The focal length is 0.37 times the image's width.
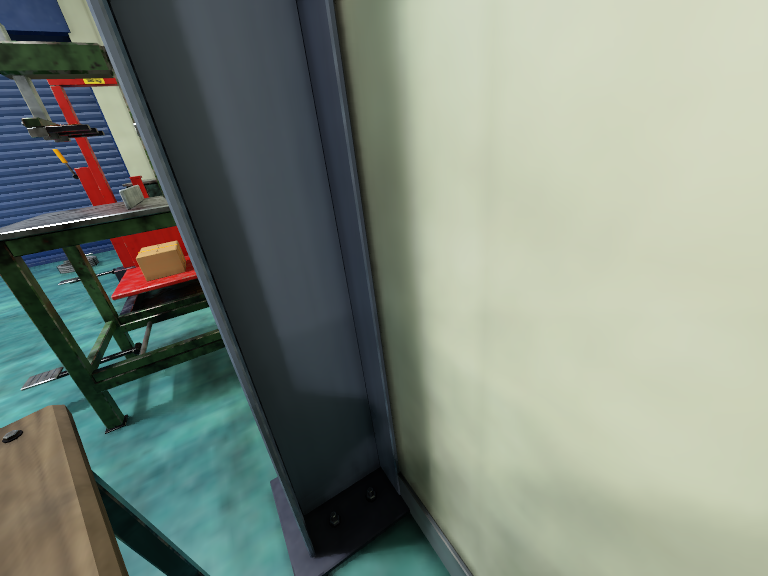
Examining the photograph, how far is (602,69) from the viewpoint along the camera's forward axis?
0.175 metres

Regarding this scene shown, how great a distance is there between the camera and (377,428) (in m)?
0.762

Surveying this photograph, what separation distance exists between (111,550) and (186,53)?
20.01 inches

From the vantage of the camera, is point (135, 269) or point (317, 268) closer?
point (317, 268)

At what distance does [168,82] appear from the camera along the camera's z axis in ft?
1.284

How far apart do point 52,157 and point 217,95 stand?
4633mm

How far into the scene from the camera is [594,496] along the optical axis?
0.272m

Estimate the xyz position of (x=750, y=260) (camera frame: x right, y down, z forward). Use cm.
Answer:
(17.7, -1.3, 14.9)

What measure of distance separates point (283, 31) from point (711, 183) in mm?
519

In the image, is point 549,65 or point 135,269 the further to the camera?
point 135,269

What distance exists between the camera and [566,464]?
0.948 feet

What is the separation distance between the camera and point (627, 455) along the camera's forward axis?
234mm

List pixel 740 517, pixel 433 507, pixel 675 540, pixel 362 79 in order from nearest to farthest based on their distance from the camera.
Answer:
pixel 740 517 → pixel 675 540 → pixel 362 79 → pixel 433 507

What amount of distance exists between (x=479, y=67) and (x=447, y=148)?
68mm

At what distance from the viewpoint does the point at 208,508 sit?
81.9 centimetres

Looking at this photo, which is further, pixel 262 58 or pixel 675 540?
pixel 262 58

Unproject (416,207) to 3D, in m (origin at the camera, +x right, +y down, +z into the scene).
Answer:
(0.039, -0.096, 0.367)

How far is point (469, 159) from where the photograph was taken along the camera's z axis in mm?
277

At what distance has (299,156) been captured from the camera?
0.498 m

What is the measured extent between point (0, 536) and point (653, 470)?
1.446 feet

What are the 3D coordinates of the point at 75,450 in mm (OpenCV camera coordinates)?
(-261, 138, 261)

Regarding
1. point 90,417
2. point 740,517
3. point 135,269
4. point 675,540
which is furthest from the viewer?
point 135,269

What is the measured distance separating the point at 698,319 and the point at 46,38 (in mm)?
5270
